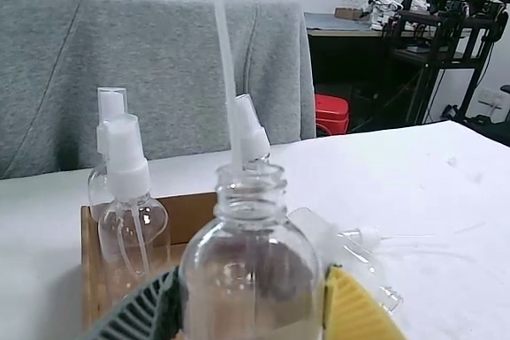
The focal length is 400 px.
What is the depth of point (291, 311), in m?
0.11
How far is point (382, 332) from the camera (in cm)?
9.0
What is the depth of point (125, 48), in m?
0.46
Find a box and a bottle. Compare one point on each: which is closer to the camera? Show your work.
Box: pixel (190, 212), depth ≈ 38.7 cm
Bottle: pixel (251, 282), depth ≈ 10.9 cm
Compare the depths: 10.9 < 38.7
Closer to the camera: bottle
